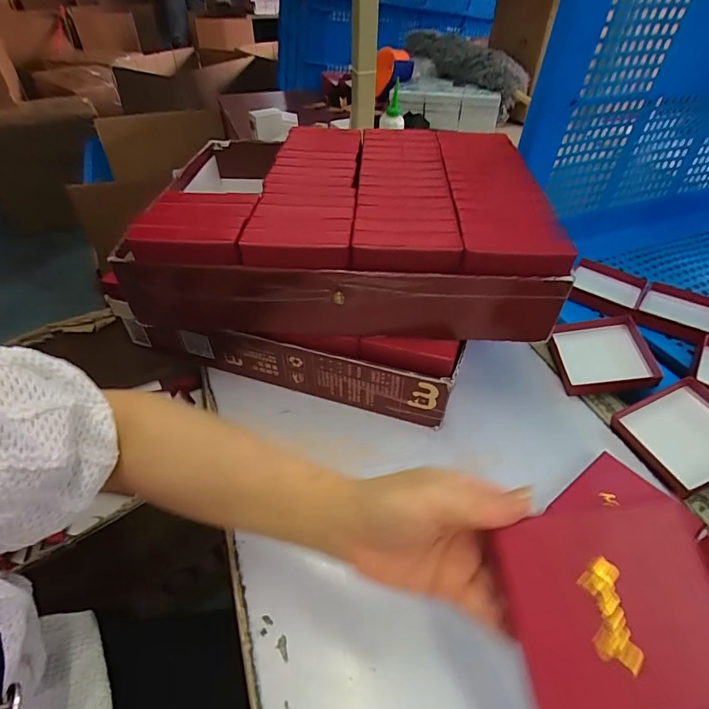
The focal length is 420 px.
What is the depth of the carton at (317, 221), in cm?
46.1
